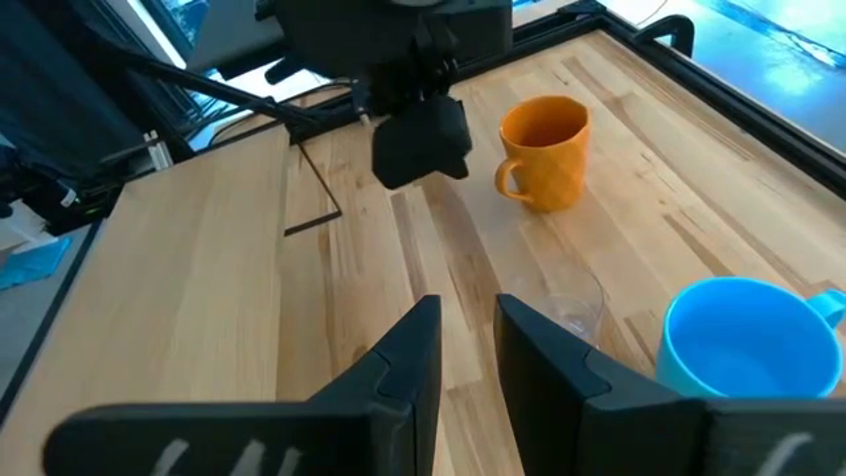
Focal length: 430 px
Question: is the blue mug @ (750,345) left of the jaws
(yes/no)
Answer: no

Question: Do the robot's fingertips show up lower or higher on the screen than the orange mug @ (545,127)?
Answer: The robot's fingertips are lower in the image.

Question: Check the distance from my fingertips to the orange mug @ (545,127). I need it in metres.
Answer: Around 0.394 m to the orange mug @ (545,127).

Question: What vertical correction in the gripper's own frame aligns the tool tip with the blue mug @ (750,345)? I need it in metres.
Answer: It's 0.118 m down in the gripper's frame.

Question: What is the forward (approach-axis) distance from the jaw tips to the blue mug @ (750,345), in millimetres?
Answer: About 158 mm, forward only.

